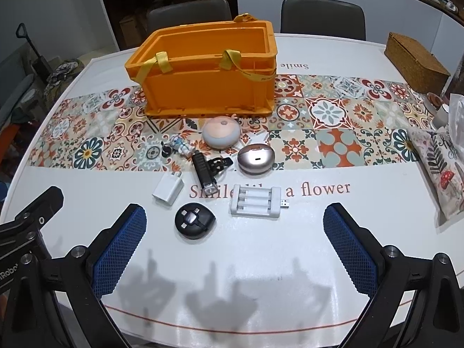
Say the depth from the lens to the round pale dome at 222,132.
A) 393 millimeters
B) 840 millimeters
A
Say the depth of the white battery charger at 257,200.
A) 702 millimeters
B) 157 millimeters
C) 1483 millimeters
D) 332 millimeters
D
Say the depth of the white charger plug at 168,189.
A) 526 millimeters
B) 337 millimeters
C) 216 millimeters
B
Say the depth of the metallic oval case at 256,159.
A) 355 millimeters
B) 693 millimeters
A
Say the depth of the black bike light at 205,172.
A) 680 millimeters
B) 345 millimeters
B
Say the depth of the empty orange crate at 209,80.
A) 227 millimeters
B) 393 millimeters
B
